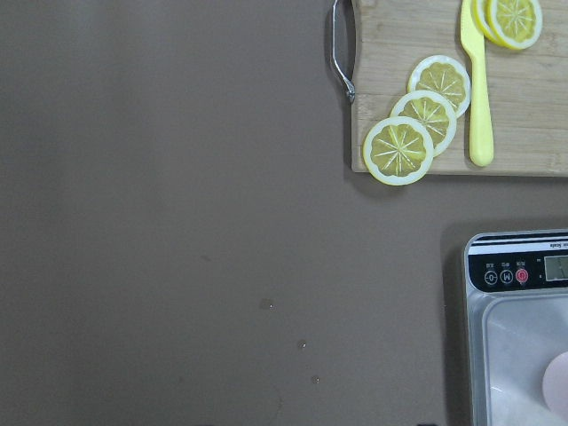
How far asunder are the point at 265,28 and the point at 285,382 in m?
0.302

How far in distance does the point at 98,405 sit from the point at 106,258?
0.116 metres

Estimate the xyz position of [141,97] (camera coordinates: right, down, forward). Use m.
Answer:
(-0.118, -0.098, 0.340)

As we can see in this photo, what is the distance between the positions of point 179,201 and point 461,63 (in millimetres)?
271

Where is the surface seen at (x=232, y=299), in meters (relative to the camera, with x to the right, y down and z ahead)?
(-0.043, 0.070, 0.344)

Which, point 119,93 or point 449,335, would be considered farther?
point 449,335

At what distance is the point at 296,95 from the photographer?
358 mm

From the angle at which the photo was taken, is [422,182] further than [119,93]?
Yes

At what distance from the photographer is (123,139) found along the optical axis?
1.106ft

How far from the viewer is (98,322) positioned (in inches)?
12.94

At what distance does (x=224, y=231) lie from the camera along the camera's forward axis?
0.345 metres

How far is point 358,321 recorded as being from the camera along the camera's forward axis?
0.358 meters

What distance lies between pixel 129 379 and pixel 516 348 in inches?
12.38

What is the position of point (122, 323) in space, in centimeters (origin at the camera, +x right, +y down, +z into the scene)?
(-12.9, 8.7, 33.1)

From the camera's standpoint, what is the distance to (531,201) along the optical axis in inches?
15.13

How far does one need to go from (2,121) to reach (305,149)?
24.5 cm

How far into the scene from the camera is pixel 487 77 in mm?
366

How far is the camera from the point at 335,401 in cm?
35.2

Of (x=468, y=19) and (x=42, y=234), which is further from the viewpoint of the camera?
(x=468, y=19)

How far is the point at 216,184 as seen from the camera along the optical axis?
0.346 m

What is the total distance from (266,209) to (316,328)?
0.361 feet
